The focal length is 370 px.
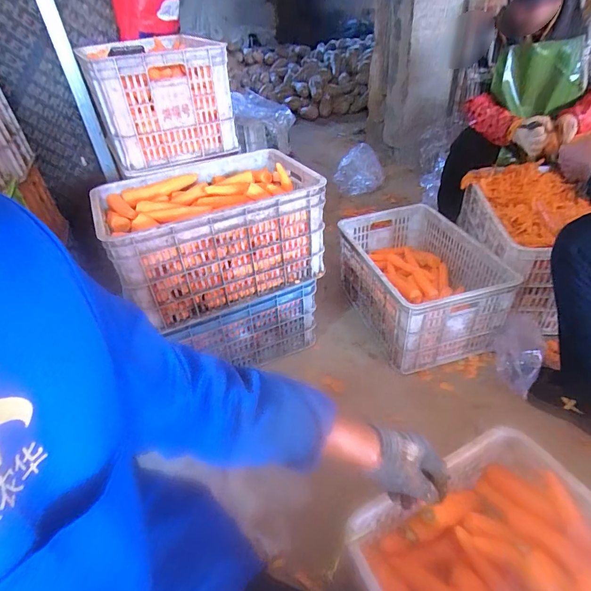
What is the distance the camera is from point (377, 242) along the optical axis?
149.3cm

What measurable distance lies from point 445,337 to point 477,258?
0.296m

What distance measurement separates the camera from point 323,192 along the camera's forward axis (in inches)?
35.38

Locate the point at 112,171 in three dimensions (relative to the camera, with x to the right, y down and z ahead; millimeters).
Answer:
(-718, -487, 1447)

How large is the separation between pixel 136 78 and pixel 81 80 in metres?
0.510

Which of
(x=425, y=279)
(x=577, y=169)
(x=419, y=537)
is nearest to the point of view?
(x=419, y=537)

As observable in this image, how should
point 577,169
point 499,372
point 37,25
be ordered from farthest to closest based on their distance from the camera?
point 37,25 > point 499,372 > point 577,169

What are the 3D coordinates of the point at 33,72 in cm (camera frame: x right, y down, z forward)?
(-99.6, -84.6, 140.1)

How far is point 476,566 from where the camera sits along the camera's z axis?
55.9 cm

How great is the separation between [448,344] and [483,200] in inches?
21.63

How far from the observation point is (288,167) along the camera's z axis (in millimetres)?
1036

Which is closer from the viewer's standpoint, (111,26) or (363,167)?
(111,26)

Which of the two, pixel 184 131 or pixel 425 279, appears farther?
pixel 425 279

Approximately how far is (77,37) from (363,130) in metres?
1.865

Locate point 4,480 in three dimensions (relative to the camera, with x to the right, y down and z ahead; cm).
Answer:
(-13.8, 8.8, 17.5)

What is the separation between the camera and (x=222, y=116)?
1.103 meters

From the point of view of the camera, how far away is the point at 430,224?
1.353 m

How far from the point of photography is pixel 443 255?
132.0cm

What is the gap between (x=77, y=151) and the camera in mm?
1523

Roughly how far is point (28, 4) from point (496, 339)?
1.999 metres

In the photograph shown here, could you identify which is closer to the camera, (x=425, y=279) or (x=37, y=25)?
(x=425, y=279)

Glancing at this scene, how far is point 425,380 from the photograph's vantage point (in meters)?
1.071

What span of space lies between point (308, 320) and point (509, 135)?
3.026ft
